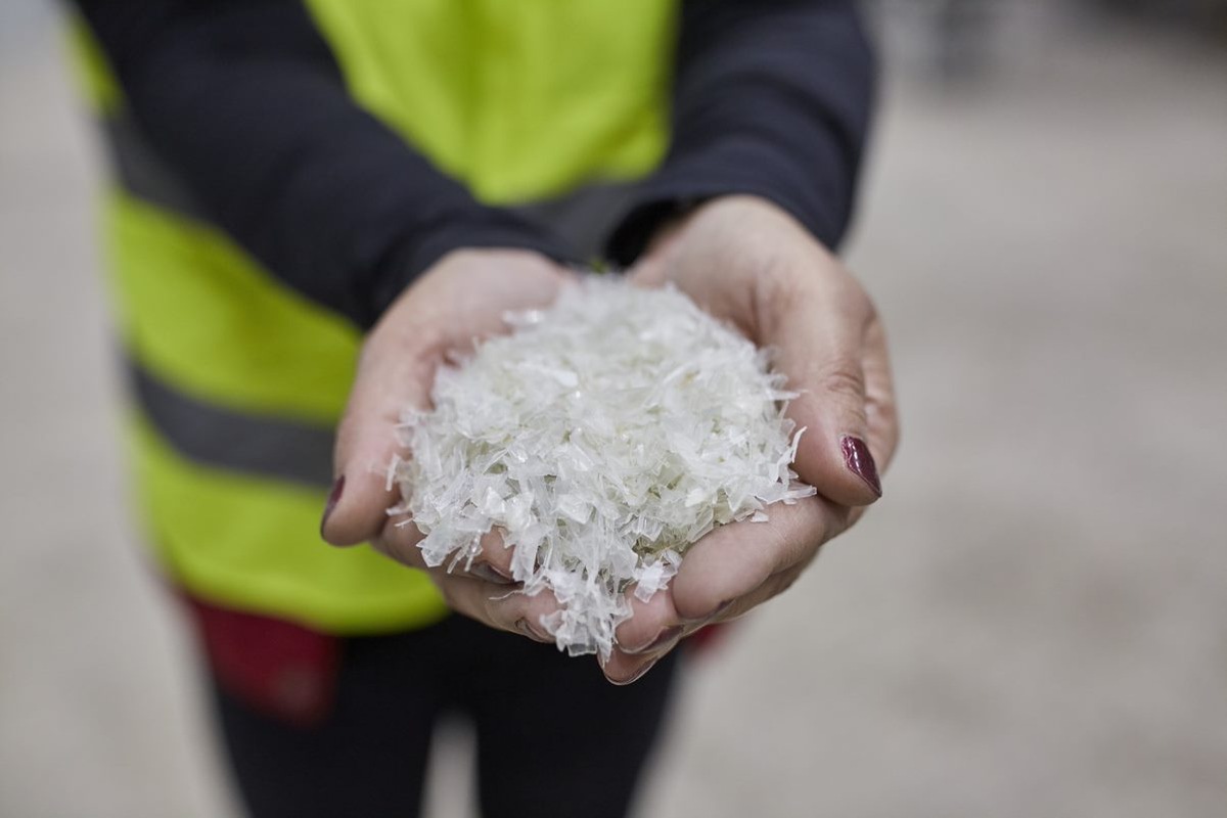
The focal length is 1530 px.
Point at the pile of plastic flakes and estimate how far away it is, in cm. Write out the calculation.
Location: (599, 450)
Endpoints: (389, 512), (783, 384)
Size in pixels = sqrt((783 - 389)^2 + (512 - 384)^2) = 414 px
Real size ≈ 12.0 cm
Distance = focal length * real size / size in pixels = 1530 * 12.0 / 414 = 44.3 cm
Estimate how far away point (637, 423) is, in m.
0.451
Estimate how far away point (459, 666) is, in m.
0.554
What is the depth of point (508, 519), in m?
0.425
